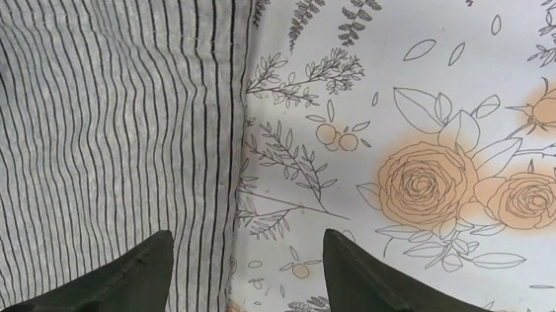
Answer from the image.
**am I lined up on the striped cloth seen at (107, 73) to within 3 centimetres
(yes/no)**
no

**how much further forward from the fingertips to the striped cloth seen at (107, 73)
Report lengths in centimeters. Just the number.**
9.0

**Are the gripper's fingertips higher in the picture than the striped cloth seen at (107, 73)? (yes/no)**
no

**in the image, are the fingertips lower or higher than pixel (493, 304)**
higher

